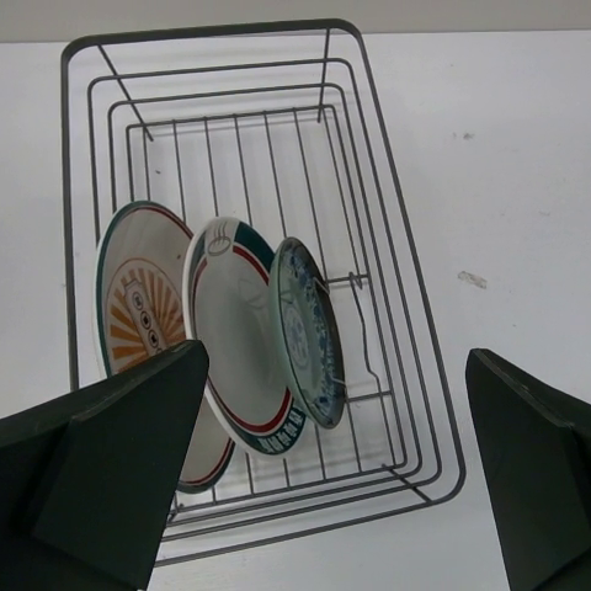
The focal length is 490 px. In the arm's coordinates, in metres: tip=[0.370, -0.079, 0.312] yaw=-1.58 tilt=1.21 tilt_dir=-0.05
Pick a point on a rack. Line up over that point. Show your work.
Rack: at (378, 123)
Spot straight below the gripper: (312, 414)
Offset right in the image ≈ 0.064 m
Offset up in the image ≈ 0.319 m
Image right, in the arm's axes = (cos(yaw), sin(yaw)) = (cos(-1.58), sin(-1.58)) = (-0.009, -1.000)
Image up, in the arm's axes = (-sin(yaw), cos(yaw)) = (1.000, -0.009)
Move = offset right × image right + offset up × image up = 0.064 × (-0.009, -1.000) + 0.319 × (1.000, -0.009) = (0.318, -0.067) m
Target = tip + move = (0.370, -0.079) + (0.318, -0.067) = (0.688, -0.146) m
Distance to move = √(0.318² + (-0.067)²) = 0.325 m
Already lined up (within 0.02 m)? 0.325 ≥ 0.02, so no
